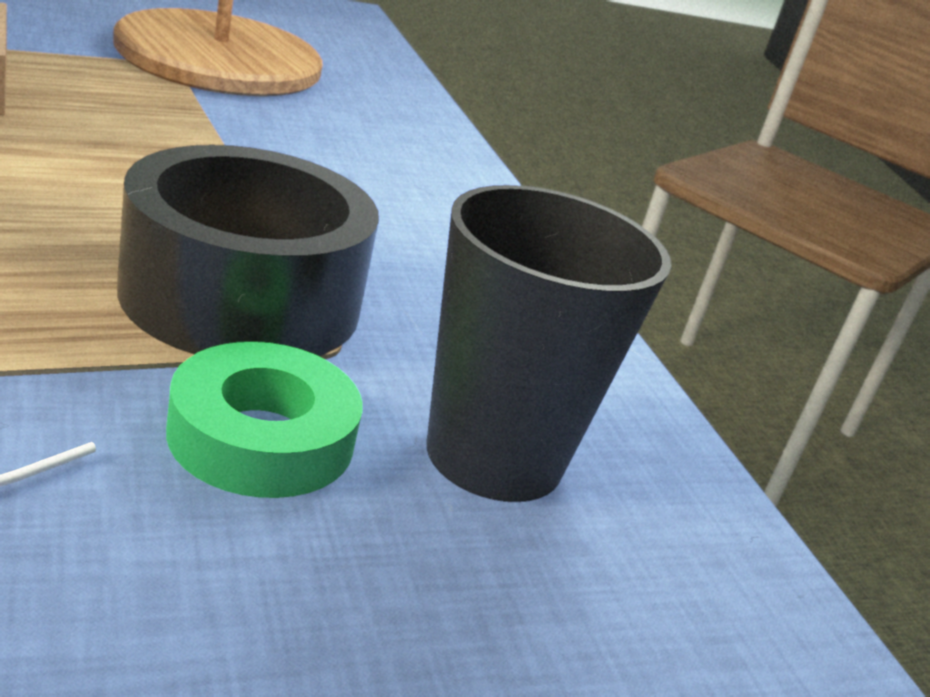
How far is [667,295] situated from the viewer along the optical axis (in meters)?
2.452

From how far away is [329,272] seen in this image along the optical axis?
39.6 centimetres

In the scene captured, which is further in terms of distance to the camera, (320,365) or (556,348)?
(320,365)

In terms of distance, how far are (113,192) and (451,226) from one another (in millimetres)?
233

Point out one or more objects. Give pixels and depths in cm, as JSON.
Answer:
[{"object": "cup", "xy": [532, 333], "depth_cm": 32.4}]

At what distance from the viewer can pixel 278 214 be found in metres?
0.463

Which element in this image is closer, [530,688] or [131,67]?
[530,688]

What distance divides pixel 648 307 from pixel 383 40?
57.1 cm

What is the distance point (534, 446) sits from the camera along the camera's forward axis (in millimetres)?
353

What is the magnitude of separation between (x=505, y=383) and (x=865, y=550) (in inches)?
63.03

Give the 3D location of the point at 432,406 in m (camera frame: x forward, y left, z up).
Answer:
(0.372, 0.011, -0.021)

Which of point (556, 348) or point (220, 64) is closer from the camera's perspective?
point (556, 348)

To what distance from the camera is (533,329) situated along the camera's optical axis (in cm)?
32.3

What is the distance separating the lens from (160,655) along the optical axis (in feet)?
0.916

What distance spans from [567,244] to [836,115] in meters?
1.731

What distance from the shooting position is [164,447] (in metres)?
0.352

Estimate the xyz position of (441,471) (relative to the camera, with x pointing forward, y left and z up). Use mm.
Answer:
(373, 8, -44)

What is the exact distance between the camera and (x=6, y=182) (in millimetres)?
483
